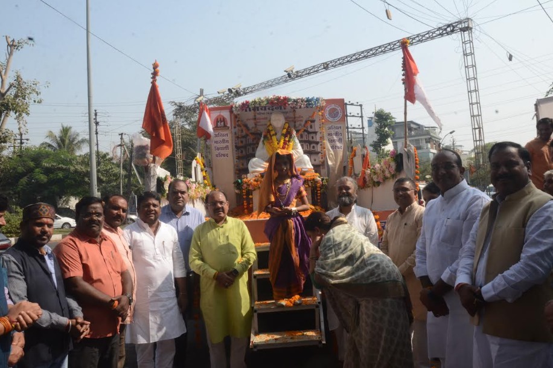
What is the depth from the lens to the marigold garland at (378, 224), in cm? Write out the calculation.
Opposite edges: (374, 211), (381, 238)
Actual size across the line of sight ≈ 38.8 cm
Size in the image = sqrt((381 - 374)^2 + (238 - 211)^2) = 28 px
Focal length ≈ 470 px
Distance = focal length * actual size / size in the image = 470 * 38.8 / 28 = 651.3 cm
